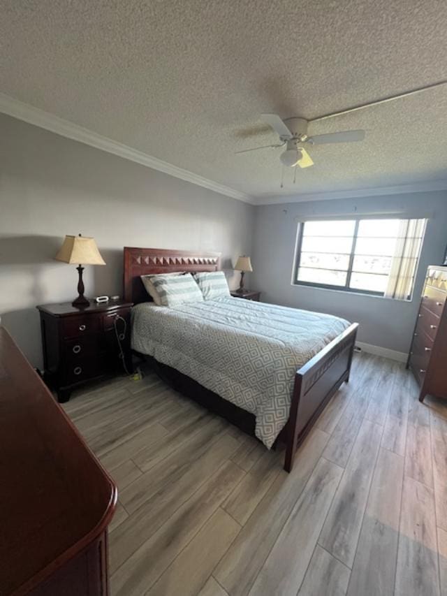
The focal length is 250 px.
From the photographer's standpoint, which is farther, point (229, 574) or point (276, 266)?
point (276, 266)

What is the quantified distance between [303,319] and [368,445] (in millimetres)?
1183

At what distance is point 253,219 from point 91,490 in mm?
4825

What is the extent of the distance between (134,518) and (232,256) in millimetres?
3852

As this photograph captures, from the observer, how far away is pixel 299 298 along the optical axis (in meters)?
4.45

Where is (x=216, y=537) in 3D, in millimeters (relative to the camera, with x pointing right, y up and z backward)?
(-34, -1219, -1261)

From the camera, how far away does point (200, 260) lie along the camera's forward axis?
12.2 ft

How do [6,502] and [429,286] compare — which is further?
[429,286]

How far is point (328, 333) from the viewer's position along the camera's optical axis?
2223 mm

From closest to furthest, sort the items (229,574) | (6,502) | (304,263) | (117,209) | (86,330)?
(6,502) < (229,574) < (86,330) < (117,209) < (304,263)

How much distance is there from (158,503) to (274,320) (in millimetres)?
1717

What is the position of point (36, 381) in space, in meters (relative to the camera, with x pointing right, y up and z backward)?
(-0.76, -0.34, -1.01)

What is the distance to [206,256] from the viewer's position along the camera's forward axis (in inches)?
150

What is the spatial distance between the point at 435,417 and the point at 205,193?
3.81 metres

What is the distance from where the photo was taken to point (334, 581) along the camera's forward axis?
112 centimetres

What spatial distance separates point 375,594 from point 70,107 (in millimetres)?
3491

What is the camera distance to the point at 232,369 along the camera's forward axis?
186 centimetres

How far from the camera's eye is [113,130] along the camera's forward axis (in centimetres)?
229

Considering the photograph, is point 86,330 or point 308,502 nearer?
point 308,502

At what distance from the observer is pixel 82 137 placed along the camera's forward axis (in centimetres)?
236

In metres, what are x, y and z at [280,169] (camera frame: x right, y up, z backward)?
(0.69, 1.56, -3.00)

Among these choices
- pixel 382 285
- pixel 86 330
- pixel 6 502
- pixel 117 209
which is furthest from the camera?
pixel 382 285

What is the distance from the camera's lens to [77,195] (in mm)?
2439
